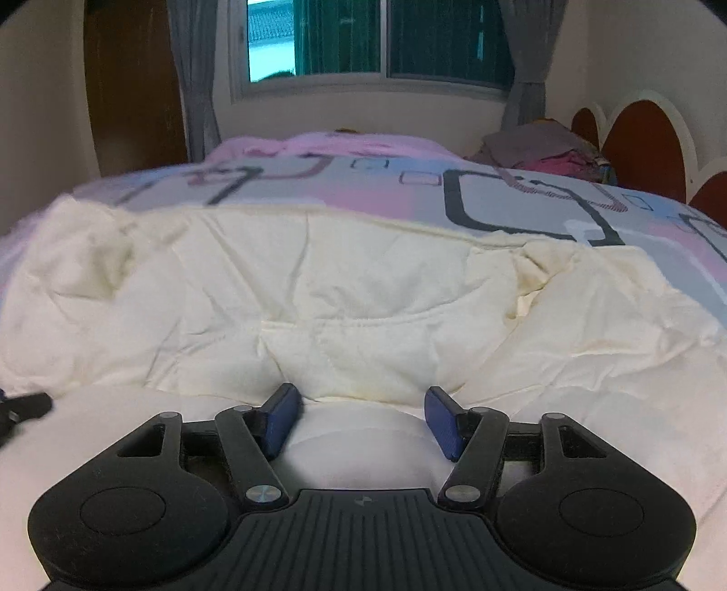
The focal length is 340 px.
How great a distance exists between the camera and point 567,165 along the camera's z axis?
1114 mm

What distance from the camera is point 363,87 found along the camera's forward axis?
5.091ft

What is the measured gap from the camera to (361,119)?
1647 millimetres

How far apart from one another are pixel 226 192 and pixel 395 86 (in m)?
1.573

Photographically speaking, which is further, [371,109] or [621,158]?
[371,109]

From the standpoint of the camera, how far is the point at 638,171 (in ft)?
3.298

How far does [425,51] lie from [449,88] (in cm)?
25.9

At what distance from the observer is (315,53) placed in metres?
1.467

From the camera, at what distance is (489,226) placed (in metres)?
0.361

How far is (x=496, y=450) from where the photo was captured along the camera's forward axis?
0.072 metres

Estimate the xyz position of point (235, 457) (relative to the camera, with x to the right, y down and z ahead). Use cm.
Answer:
(-3.0, 3.3, 6.9)

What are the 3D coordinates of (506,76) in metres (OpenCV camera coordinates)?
(0.813, -1.361, 1.471)

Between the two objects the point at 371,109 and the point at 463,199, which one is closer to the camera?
the point at 463,199

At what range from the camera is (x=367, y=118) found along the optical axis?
5.390 ft

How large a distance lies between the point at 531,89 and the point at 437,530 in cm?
207.6

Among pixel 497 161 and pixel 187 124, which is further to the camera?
pixel 187 124

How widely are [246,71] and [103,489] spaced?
2.133 meters
